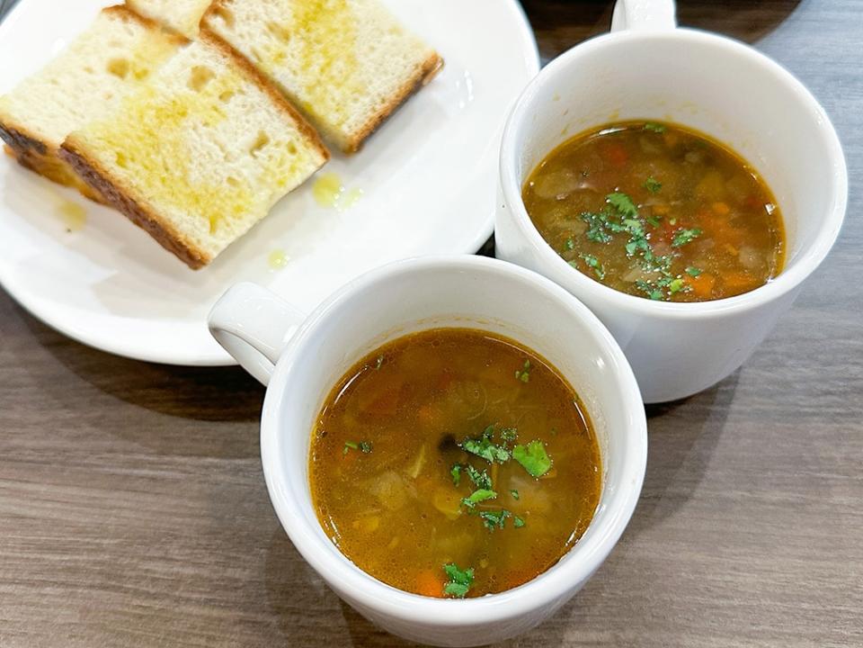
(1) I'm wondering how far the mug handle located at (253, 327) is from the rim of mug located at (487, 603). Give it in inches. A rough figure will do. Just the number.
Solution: 3
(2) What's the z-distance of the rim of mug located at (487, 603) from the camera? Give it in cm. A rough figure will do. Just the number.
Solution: 24
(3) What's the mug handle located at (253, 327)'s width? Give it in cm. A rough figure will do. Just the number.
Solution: 2
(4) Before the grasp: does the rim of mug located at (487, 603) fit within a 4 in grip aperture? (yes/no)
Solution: Yes
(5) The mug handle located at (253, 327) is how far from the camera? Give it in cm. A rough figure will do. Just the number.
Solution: 28
